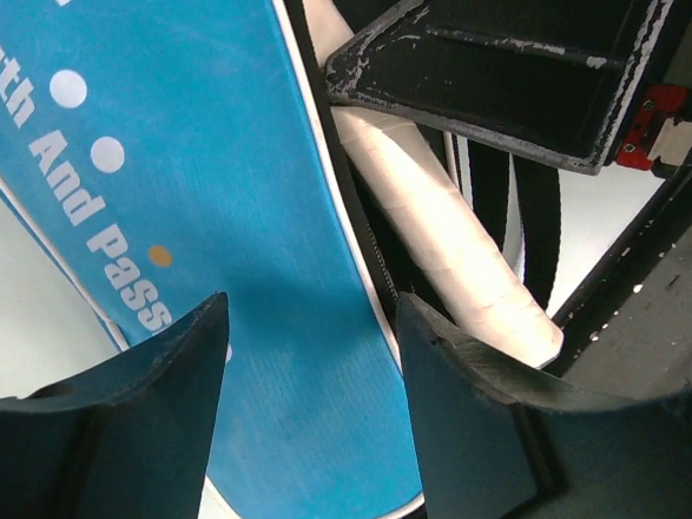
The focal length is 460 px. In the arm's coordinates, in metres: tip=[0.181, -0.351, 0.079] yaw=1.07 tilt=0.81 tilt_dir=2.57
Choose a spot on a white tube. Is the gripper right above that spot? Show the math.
White tube: at (449, 245)
Where the gripper would land: (310, 297)
Offset right in the picture ~ 0.044 m
Offset up in the picture ~ 0.017 m
Picture right, in the arm's axes = (cos(yaw), sin(yaw)) = (cos(1.07), sin(1.07)) = (0.480, 0.877)
Picture up, in the arm's axes = (-sin(yaw), cos(yaw)) = (-0.877, 0.480)
Move = offset right * picture right + offset up * picture up = 0.044 * (0.480, 0.877) + 0.017 * (-0.877, 0.480) = (0.006, 0.047) m
Goal = tip + move = (0.181, -0.351) + (0.006, 0.047) = (0.187, -0.304) m
Length of the move = sqrt(0.006**2 + 0.047**2) = 0.047 m
Lined up (within 0.02 m)? 0.047 >= 0.02, so no
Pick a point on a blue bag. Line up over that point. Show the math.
Blue bag: at (130, 102)
Where the gripper would land: (310, 297)
Offset right in the picture ~ -0.057 m
Offset up in the picture ~ 0.063 m
Picture right, in the arm's axes = (cos(yaw), sin(yaw)) = (cos(1.07), sin(1.07)) = (0.480, 0.877)
Picture up, in the arm's axes = (-sin(yaw), cos(yaw)) = (-0.877, 0.480)
Move = offset right * picture right + offset up * picture up = -0.057 * (0.480, 0.877) + 0.063 * (-0.877, 0.480) = (-0.083, -0.020) m
Goal = tip + move = (0.181, -0.351) + (-0.083, -0.020) = (0.098, -0.371) m
Length of the move = sqrt((-0.083)**2 + (-0.020)**2) = 0.085 m
Already lined up (within 0.02 m)? 0.085 >= 0.02, so no
